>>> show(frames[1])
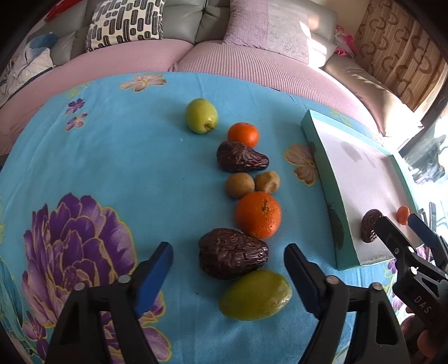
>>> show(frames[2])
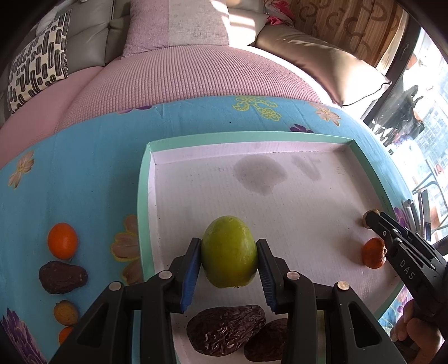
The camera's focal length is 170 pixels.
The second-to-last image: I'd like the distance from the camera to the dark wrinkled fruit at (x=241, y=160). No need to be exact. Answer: The dark wrinkled fruit at (x=241, y=160) sits about 16 cm away.
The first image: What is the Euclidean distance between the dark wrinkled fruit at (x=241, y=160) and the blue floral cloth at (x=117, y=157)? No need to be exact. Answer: The distance is about 13 cm.
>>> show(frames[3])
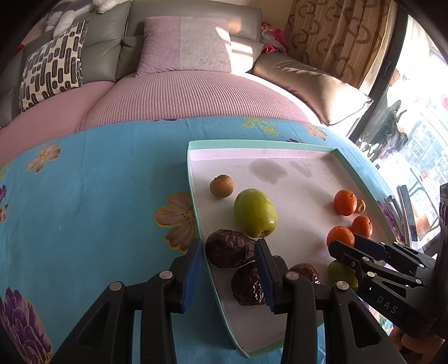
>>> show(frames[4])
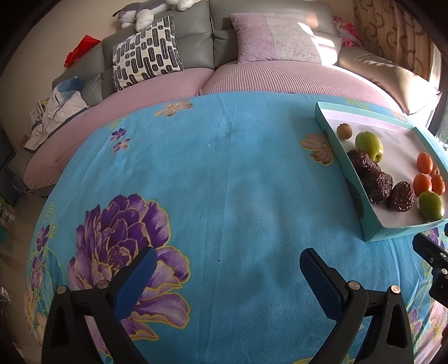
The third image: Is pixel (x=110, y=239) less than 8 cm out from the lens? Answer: No.
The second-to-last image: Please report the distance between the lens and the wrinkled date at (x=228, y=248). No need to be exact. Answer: Around 13 cm.
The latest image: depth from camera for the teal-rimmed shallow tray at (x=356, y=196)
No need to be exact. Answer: Looks like 14 cm.
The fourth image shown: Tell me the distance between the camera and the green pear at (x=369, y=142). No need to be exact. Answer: That's 15 cm.
